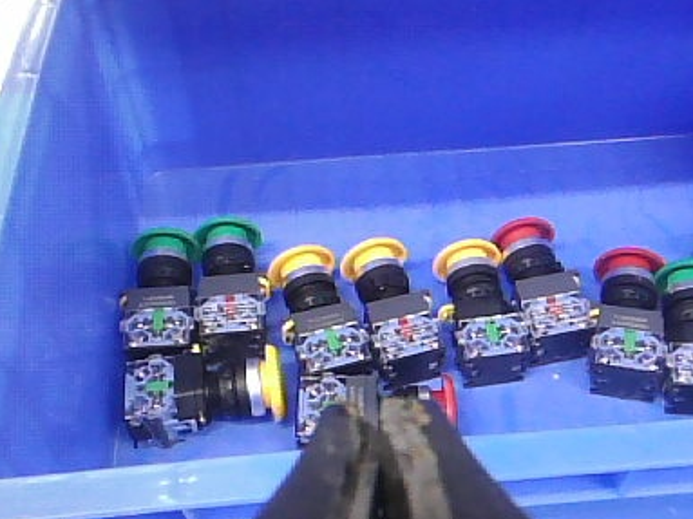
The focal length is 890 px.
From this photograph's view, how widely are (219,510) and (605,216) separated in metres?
0.341

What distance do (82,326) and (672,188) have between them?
35.5cm

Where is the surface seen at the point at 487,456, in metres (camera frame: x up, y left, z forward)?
(-0.057, -0.041, 0.256)

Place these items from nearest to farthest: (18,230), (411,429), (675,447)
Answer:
(411,429) < (675,447) < (18,230)

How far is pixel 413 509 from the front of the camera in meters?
0.087

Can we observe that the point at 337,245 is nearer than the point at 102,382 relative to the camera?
No

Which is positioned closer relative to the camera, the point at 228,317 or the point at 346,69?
the point at 228,317

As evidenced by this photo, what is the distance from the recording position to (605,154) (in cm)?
56.3

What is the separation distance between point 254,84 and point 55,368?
0.224 meters

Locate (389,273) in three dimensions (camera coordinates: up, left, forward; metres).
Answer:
(-0.008, -0.023, 0.462)

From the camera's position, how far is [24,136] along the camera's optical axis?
35.4cm

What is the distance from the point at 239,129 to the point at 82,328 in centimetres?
18.8

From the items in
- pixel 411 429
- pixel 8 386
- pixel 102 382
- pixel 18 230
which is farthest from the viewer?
pixel 102 382

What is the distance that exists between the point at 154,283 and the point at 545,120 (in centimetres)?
25.9

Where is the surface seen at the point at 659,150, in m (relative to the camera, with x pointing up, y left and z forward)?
(0.069, -0.199, 0.563)

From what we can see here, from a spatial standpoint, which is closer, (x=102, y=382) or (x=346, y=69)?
(x=102, y=382)

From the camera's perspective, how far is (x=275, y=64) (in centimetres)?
50.7

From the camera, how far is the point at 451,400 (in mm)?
420

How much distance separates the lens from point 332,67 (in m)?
0.511

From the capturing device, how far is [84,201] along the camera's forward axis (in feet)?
1.380

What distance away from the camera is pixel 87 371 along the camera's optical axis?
397 millimetres

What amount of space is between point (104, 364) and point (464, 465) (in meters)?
0.355

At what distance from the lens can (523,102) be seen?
54.1cm
